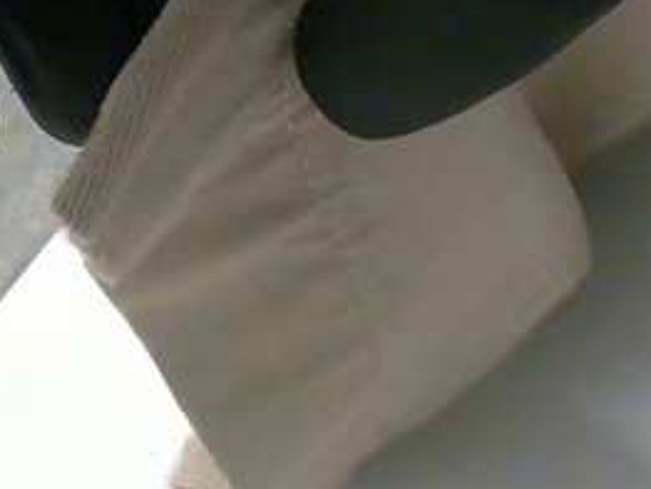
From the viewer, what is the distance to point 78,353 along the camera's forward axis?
50.0 centimetres

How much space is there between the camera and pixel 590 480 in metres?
0.243

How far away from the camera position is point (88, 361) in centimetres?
48.2

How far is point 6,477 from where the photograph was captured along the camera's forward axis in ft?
1.516

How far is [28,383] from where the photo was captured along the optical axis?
52.0 cm

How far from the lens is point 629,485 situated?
236 mm
